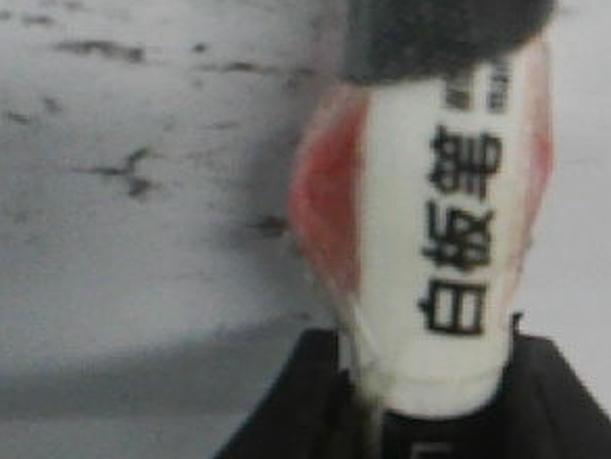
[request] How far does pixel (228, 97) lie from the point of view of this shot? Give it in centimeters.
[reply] ~11.2 cm
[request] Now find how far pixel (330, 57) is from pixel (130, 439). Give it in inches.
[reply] ~2.7 in
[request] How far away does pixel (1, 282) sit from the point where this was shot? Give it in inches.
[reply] ~5.1 in
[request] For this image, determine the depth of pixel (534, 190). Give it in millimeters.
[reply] ~98 mm
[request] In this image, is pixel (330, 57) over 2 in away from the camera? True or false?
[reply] true
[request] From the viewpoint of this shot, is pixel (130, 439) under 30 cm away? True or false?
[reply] true
